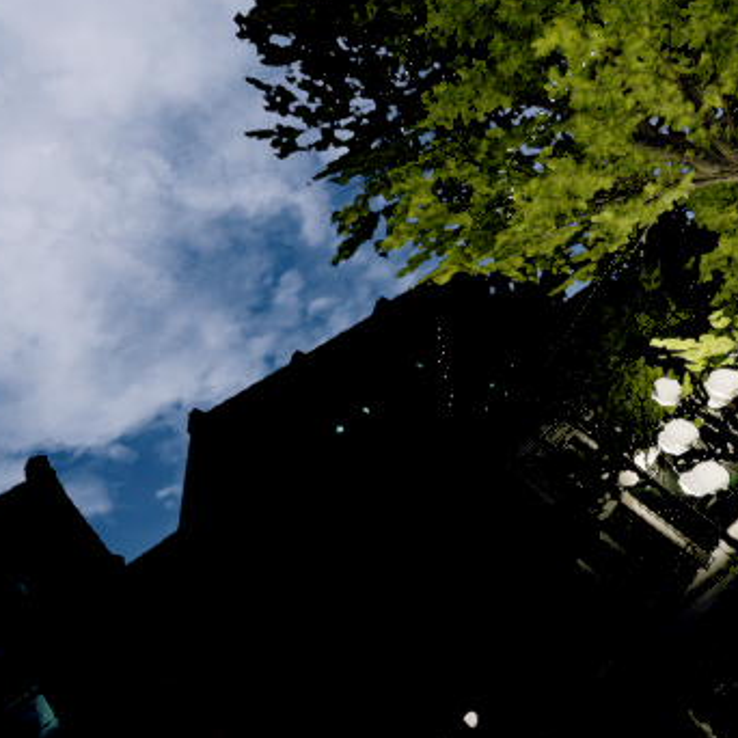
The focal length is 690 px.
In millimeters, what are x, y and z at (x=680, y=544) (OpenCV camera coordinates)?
(9902, 5591, 25658)

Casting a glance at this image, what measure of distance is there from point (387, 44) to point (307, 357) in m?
19.4

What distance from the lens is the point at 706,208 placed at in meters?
8.53

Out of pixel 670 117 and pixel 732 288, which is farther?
pixel 732 288

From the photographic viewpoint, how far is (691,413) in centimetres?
658

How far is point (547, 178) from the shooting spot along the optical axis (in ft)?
23.1

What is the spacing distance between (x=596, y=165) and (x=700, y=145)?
2.97ft

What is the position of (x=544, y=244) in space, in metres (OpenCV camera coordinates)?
(2.07, -1.59, 8.95)

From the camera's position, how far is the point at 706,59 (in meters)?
6.44

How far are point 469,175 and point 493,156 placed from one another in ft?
1.01

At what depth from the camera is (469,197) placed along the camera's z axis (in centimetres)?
779

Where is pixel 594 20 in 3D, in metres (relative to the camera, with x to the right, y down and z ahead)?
(2.03, -3.29, 6.66)

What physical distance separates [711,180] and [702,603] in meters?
17.4

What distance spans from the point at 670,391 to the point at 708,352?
7.70ft

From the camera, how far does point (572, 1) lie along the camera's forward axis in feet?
21.5

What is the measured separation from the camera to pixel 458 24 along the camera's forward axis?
21.9 feet

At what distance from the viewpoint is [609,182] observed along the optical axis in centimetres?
681

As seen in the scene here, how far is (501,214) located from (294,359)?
65.6 feet

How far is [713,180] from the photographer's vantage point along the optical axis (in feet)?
23.5
